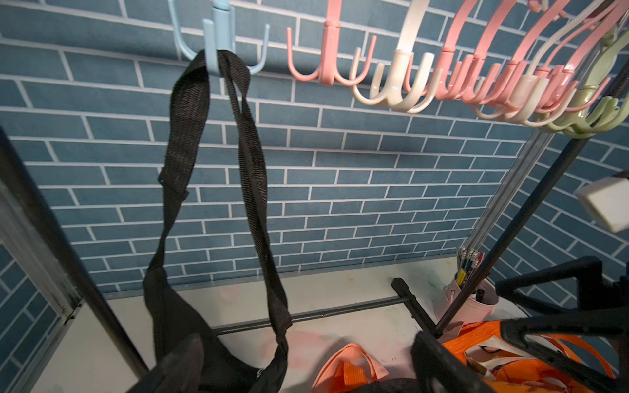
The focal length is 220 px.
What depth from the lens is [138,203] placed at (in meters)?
0.452

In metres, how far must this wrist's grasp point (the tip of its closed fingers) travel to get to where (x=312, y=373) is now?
0.417

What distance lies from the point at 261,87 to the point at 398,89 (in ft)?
0.940

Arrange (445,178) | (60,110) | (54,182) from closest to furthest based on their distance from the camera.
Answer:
(60,110), (54,182), (445,178)

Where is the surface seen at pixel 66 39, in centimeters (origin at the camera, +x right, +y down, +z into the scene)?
(-33.6, -22.5, 30.8)

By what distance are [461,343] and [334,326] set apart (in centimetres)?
26.9

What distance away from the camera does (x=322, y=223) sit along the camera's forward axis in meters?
0.590

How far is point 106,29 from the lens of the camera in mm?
313

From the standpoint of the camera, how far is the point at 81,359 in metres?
0.395

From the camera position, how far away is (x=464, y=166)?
2.029 ft

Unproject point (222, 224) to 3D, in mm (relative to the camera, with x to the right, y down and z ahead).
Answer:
(-198, 31, 511)

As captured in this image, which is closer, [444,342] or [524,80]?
[524,80]

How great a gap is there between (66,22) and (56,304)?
0.473 meters

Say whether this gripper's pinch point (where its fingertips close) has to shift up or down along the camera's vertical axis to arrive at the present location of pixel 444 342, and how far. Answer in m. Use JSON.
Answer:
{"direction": "down", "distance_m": 0.221}

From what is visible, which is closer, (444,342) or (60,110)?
(60,110)

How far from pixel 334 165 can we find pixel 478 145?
1.357 ft

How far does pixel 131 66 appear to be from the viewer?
34.1 cm

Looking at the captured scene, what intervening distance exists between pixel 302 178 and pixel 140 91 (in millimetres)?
319

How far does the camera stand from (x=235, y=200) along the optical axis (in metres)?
0.493

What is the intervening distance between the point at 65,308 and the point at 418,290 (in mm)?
845

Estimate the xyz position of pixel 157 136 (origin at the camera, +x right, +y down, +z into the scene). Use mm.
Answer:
(-273, -125, 399)

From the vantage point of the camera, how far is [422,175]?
59.6 centimetres

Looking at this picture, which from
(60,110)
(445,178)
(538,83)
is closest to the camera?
(538,83)

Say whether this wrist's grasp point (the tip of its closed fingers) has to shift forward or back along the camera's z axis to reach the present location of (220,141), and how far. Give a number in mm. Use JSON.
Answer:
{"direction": "forward", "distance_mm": 334}

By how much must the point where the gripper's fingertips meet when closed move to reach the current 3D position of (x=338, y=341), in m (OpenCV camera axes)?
(0.069, 0.220, 0.393)

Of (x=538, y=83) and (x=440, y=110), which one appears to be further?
(x=440, y=110)

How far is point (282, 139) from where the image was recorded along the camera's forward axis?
454 millimetres
